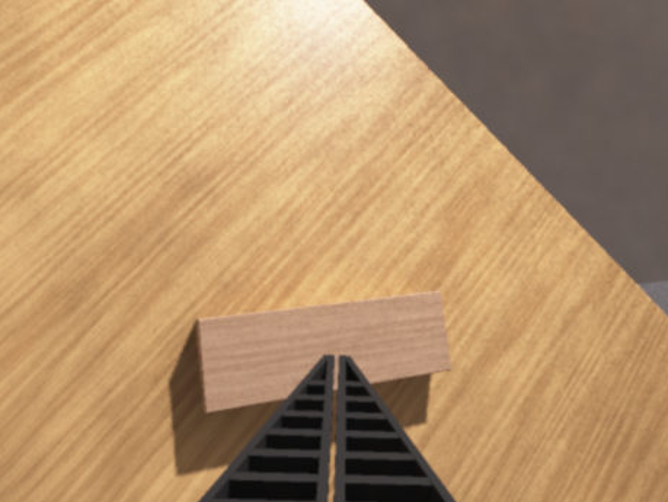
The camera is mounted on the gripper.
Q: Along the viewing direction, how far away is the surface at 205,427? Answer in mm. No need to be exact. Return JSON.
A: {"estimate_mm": 250}
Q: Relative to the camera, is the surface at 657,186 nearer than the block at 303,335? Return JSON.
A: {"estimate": false}
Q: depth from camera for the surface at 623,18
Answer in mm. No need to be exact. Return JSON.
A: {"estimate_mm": 564}
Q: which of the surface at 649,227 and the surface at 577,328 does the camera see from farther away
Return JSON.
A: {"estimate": "surface at 649,227"}
